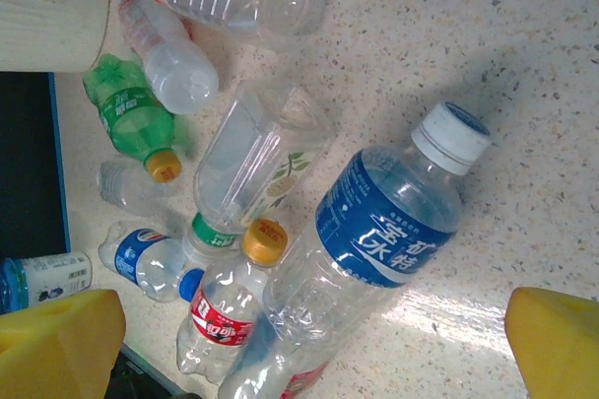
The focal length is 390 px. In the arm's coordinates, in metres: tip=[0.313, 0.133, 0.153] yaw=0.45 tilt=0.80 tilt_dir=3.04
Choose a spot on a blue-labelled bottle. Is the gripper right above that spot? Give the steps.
Blue-labelled bottle: pixel (385, 221)
Spot straight below the gripper: (494, 216)
Offset right in the picture: about -0.028 m
Offset up in the picture: about 0.005 m
Picture right, in the arm's axes = (cos(yaw), sin(yaw)) = (cos(0.45), sin(0.45)) = (0.900, 0.435)
Picture up, in the arm's axes = (-sin(yaw), cos(yaw)) = (-0.435, 0.900)
Move = offset right * picture right + offset up * picture up = -0.028 * (0.900, 0.435) + 0.005 * (-0.435, 0.900) = (-0.027, -0.008) m
Goal = tip + move = (0.313, 0.133) + (-0.027, -0.008) = (0.286, 0.125) m
Length of the move = sqrt((-0.027)^2 + (-0.008)^2) = 0.028 m
Lined up (within 0.02 m)? 0.028 >= 0.02, so no
